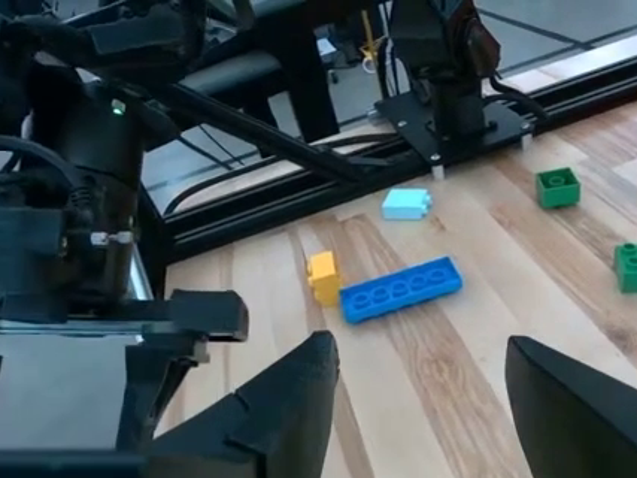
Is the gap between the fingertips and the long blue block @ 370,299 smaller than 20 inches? yep
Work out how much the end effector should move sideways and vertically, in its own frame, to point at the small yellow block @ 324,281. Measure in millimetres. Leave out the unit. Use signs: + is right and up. (-53, -91)
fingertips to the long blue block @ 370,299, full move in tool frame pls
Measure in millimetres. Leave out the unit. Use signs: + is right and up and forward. (-15, -103, 262)
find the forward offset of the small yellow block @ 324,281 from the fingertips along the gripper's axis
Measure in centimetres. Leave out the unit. 27.1
